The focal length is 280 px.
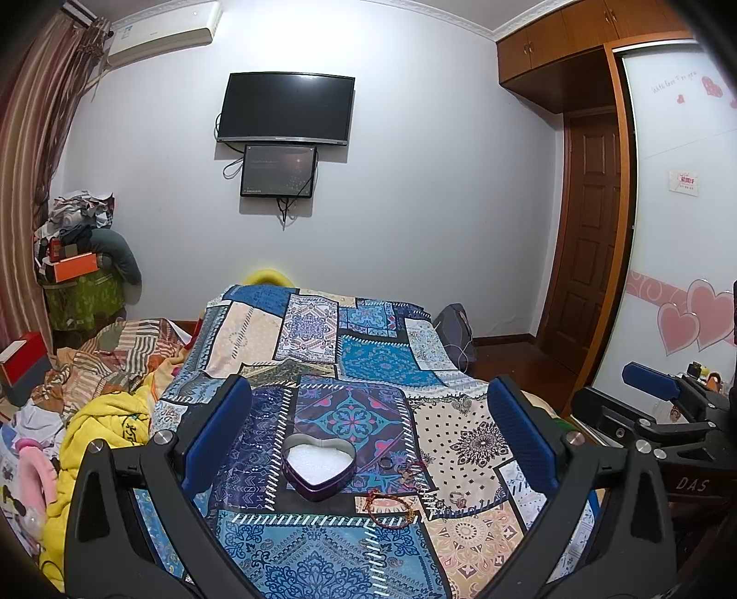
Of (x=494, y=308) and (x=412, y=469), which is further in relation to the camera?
(x=494, y=308)

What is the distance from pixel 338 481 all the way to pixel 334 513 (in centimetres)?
4.3

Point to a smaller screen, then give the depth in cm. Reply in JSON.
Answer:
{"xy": [279, 172], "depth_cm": 130.7}

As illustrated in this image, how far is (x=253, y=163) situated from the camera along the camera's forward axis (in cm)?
125.9

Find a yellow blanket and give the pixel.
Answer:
(102, 424)

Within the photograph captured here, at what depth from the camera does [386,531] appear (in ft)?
0.777

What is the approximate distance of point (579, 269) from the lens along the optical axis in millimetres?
1630

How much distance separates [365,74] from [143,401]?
5.935 ft

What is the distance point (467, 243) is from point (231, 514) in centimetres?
184.3

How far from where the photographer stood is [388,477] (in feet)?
1.095

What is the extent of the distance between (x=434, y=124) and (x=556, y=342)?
1.793 m

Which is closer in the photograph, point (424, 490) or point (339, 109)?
point (424, 490)

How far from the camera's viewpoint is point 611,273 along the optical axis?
894 millimetres

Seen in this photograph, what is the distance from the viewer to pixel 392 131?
144.0cm

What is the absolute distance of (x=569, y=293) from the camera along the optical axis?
1.732 metres

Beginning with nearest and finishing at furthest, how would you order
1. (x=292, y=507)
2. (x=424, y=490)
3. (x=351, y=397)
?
(x=292, y=507), (x=424, y=490), (x=351, y=397)

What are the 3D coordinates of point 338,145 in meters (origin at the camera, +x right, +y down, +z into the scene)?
(-0.169, -0.813, 1.365)

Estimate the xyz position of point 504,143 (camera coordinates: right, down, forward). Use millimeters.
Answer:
(945, -1073, 1613)

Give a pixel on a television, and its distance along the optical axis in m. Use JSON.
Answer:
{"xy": [286, 108], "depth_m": 1.211}

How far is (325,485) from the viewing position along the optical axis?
0.896 feet

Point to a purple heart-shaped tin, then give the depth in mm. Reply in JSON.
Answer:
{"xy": [319, 466], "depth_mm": 304}
